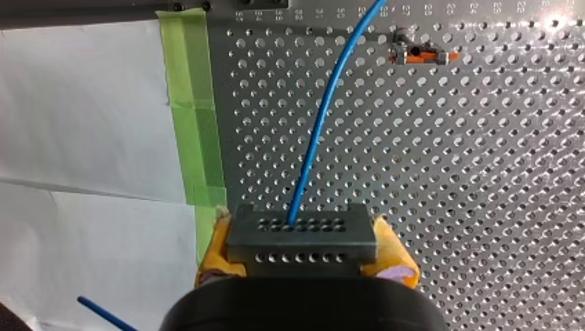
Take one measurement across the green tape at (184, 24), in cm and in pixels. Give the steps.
Physical span ≈ 4.7 cm
Edge pixels: (177, 136), (217, 131)
Span in the image = √((217 - 177)² + (136 - 131)²) = 40 px
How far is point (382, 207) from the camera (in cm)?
46.4
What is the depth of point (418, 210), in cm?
45.8
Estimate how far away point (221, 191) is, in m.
0.488
